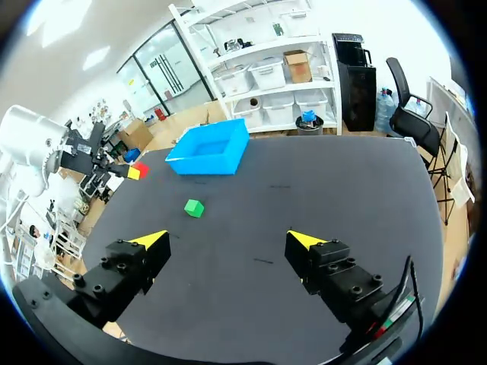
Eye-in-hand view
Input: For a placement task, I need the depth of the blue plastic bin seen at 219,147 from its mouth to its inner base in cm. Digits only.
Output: 7.1
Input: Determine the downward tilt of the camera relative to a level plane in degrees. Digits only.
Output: 45
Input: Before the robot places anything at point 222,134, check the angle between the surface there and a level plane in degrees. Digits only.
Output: 85
